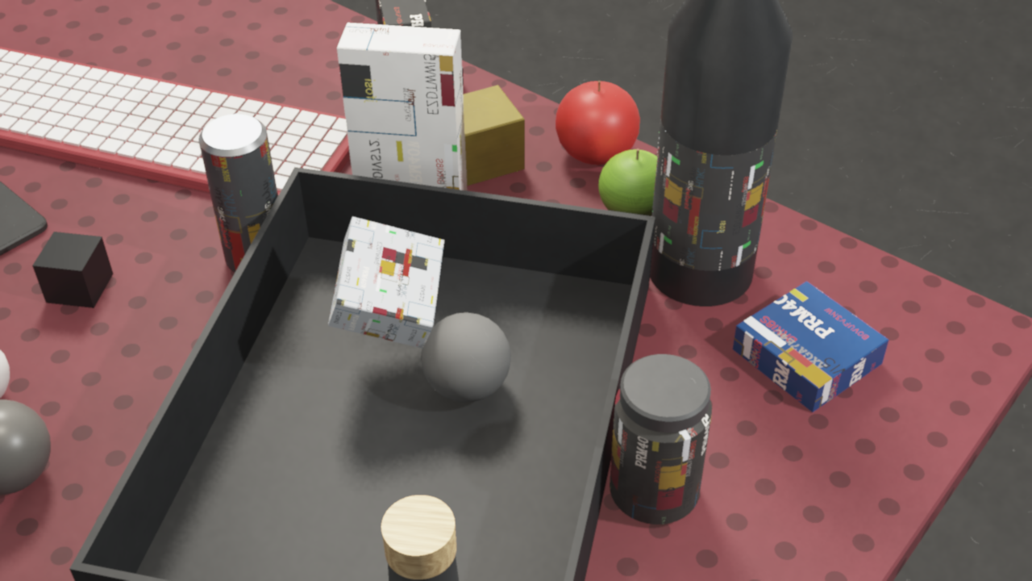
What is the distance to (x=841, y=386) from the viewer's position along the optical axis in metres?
0.97

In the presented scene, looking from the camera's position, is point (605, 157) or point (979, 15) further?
point (979, 15)

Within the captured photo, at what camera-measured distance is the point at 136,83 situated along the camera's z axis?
4.103 ft

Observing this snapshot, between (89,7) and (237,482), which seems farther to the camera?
(89,7)

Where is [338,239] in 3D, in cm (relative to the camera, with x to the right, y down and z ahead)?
(-15.2, -4.4, 109.9)

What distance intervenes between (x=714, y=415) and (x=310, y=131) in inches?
18.74

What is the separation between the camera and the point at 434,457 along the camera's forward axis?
930 millimetres

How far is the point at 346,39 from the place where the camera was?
3.321 ft

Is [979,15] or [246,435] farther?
[979,15]

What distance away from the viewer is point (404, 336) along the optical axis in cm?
93.9

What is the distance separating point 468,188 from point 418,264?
21.5cm

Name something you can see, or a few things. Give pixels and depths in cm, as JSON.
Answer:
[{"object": "keyboard", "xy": [147, 121], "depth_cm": 120.4}]

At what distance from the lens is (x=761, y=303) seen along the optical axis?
3.436 feet

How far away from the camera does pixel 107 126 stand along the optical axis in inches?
47.20

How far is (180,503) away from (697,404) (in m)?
0.37

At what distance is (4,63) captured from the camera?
127.5 centimetres

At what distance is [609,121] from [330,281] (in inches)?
11.09

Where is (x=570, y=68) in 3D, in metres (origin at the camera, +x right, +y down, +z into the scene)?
(0.100, -0.410, 2.367)
